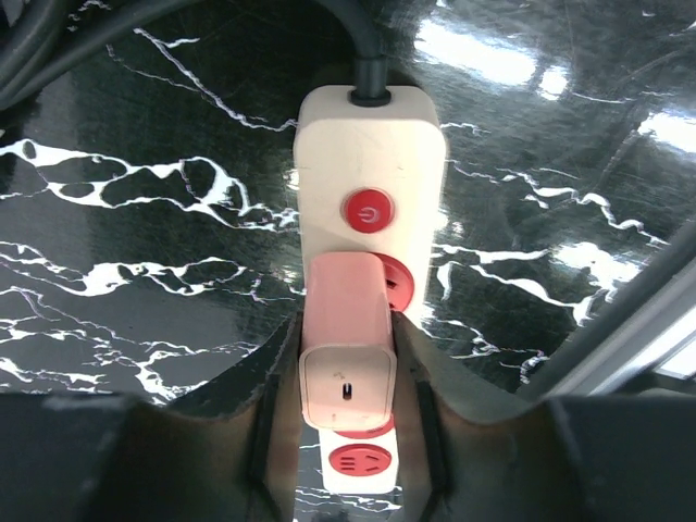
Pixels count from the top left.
<question>the depth at the power strip?
(A) 1.0 inches
(B) 4.8 inches
(C) 2.2 inches
(D) 10.5 inches</question>
<answer>B</answer>
<question>the depth at the plug?
(A) 4.7 inches
(B) 2.2 inches</question>
<answer>A</answer>
<question>the depth at the switch?
(A) 5.4 inches
(B) 3.3 inches
(C) 8.8 inches</question>
<answer>A</answer>
<question>What side-to-side motion aligns the claw with the switch?</question>
<answer>0.3 inches right.</answer>
